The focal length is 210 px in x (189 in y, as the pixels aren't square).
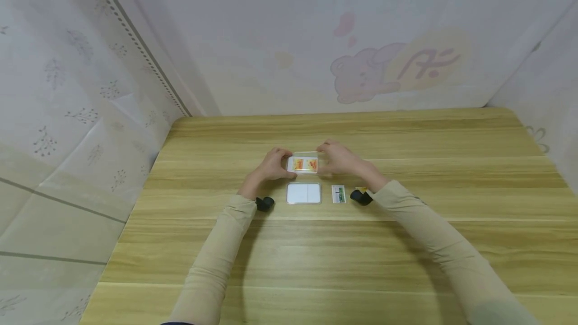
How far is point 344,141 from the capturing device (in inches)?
22.81

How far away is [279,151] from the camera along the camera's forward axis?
1.699ft

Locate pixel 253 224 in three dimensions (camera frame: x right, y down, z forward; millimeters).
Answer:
(-91, 152, 466)

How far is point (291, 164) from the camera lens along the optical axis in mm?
543

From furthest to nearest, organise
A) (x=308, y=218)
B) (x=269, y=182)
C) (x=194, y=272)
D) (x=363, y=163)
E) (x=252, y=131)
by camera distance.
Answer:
(x=252, y=131)
(x=269, y=182)
(x=308, y=218)
(x=363, y=163)
(x=194, y=272)

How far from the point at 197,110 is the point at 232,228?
44.3cm

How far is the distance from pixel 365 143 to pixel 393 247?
0.287 m

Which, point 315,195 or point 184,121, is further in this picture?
point 184,121

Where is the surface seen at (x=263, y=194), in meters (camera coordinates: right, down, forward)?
(-0.076, 0.085, 0.504)

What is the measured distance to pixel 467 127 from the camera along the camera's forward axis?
56.0cm

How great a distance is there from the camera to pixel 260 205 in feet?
1.510

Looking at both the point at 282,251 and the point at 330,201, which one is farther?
the point at 330,201

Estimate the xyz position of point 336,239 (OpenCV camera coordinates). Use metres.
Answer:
(0.087, 0.178, 0.439)

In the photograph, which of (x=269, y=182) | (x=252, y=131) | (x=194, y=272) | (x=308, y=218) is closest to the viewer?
(x=194, y=272)

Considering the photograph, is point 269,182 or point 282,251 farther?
point 269,182

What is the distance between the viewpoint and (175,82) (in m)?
0.536

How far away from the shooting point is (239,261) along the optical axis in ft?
1.417

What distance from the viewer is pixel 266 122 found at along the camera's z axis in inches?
24.45

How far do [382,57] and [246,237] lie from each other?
528mm

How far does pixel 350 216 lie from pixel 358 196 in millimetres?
58

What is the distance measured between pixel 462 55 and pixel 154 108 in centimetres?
75.1

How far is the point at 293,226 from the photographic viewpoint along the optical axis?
0.462 m

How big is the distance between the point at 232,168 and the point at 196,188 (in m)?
0.100
